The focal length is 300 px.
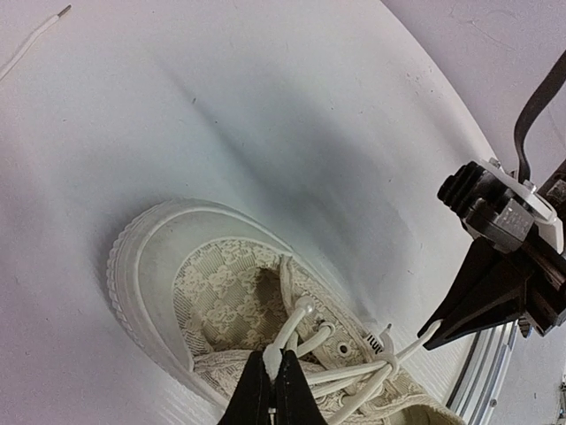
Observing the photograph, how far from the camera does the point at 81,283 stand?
5.54 inches

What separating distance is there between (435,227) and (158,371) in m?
0.297

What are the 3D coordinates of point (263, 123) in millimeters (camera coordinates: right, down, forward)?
(-10, -66, 233)

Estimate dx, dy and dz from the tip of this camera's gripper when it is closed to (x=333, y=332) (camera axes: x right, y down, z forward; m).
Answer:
(0.029, 0.012, 0.048)

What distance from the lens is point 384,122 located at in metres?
0.314

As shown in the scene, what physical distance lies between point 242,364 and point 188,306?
3.5 centimetres

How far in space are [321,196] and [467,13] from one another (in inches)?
19.48

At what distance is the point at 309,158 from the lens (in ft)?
0.797

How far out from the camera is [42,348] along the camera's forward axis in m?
0.117

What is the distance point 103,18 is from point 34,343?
250mm

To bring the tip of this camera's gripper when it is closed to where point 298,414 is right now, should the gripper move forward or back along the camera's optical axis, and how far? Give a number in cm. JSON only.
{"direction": "back", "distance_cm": 3.6}

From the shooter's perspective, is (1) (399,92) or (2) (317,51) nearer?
(2) (317,51)

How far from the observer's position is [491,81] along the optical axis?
43.8 centimetres

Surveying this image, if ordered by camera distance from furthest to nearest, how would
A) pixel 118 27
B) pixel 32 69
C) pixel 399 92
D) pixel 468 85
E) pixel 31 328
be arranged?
pixel 468 85
pixel 399 92
pixel 118 27
pixel 32 69
pixel 31 328

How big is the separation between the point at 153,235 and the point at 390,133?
279mm

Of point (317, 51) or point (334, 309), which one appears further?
point (317, 51)

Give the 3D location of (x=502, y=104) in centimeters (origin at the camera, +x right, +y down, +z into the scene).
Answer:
(43.9, -19.7, 44.5)

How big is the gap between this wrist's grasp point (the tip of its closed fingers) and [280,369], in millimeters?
15

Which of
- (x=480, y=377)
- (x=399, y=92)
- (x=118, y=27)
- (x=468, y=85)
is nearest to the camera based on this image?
(x=118, y=27)

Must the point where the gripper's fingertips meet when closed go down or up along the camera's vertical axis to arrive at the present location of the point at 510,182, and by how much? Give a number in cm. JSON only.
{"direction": "up", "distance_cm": 6.2}

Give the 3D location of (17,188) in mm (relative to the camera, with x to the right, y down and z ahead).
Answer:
(-156, -11, 135)

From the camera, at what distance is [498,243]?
0.366ft

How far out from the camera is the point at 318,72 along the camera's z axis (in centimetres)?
28.9

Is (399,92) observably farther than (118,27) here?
Yes

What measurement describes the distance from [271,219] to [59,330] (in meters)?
0.154

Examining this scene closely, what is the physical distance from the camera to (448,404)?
0.232 metres

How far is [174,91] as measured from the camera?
20.5 cm
